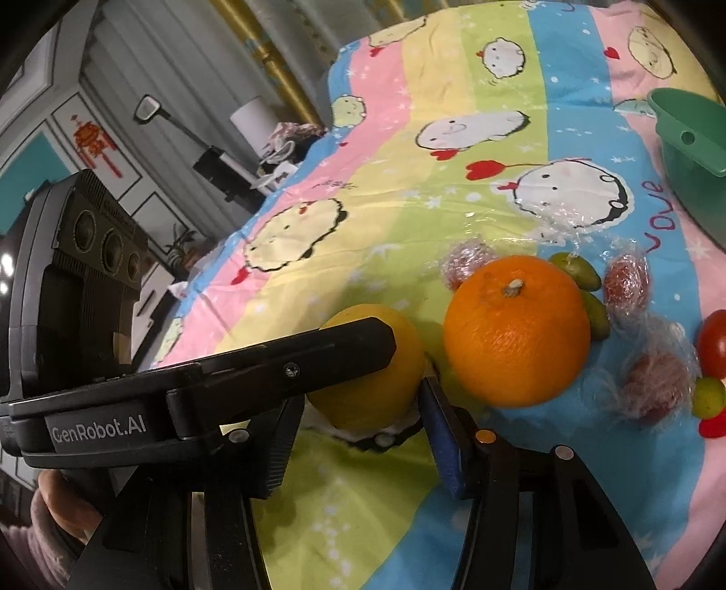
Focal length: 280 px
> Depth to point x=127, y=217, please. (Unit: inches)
4.1 inches.
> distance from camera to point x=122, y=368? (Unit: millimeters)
99 millimeters.
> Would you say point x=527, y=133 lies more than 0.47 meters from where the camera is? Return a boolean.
False
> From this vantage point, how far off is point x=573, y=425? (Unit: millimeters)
84 millimeters.
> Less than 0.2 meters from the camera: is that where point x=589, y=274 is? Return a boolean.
True
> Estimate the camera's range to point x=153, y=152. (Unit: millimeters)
1372 millimeters.
